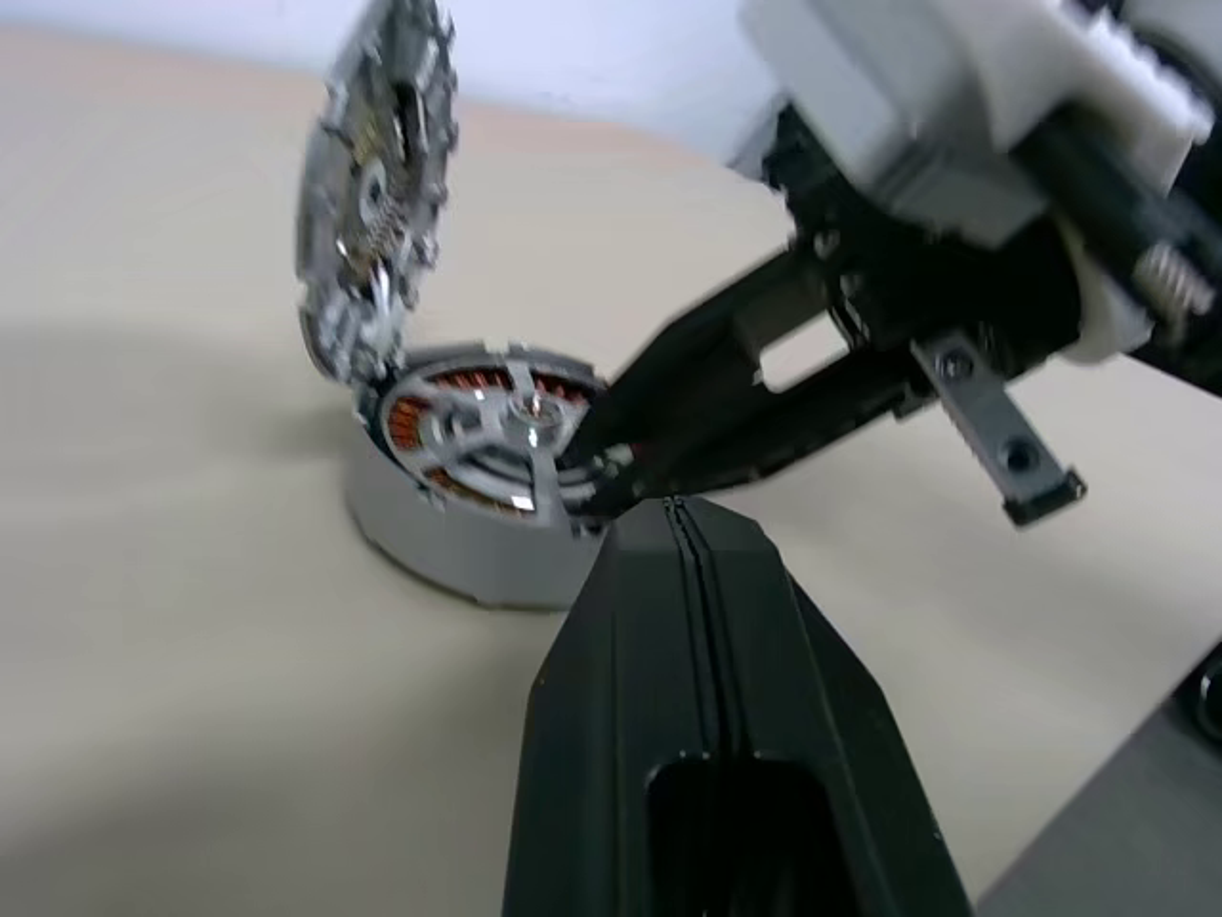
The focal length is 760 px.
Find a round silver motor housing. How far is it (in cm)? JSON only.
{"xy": [461, 488], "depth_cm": 17.6}
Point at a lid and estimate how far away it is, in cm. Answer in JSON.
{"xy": [384, 138], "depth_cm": 15.2}
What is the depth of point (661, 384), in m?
0.173
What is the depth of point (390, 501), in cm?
17.6
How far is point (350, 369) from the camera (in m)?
0.178
